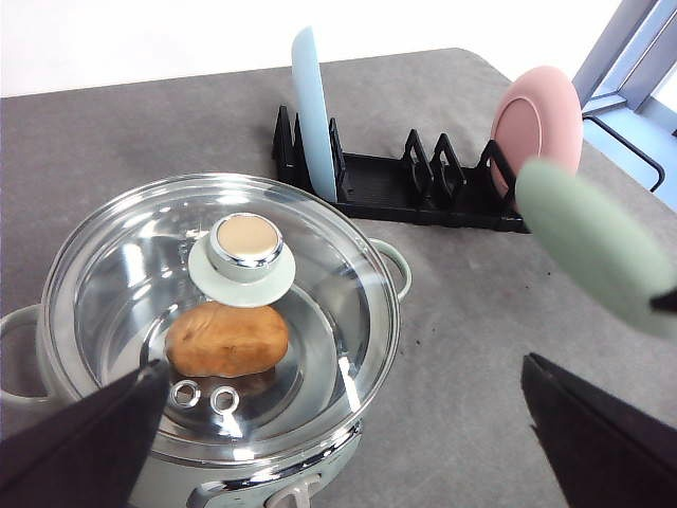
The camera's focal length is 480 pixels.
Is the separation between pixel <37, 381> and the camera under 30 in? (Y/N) Y
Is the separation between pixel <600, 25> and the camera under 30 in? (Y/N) N
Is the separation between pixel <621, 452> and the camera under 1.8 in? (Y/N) N
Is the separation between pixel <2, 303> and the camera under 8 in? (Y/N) N
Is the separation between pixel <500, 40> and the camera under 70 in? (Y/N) Y
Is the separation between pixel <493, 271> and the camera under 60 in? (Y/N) Y
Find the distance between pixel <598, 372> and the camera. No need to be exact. about 23 in
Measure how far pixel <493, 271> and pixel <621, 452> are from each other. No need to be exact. about 23 in
